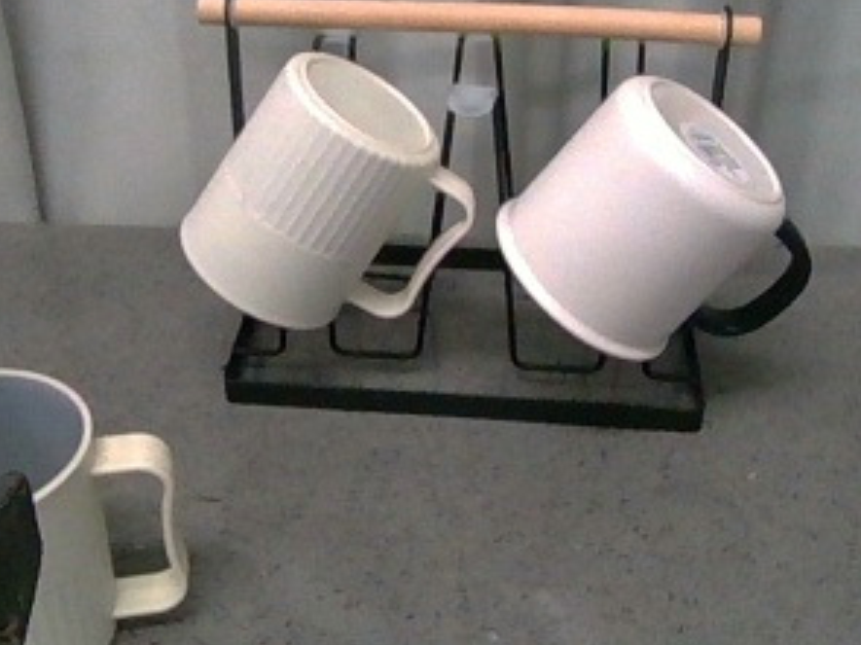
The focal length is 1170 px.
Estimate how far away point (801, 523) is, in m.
0.489
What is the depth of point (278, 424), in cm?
54.6
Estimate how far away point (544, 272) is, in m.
0.480
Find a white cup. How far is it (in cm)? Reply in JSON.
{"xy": [328, 161], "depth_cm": 47.2}
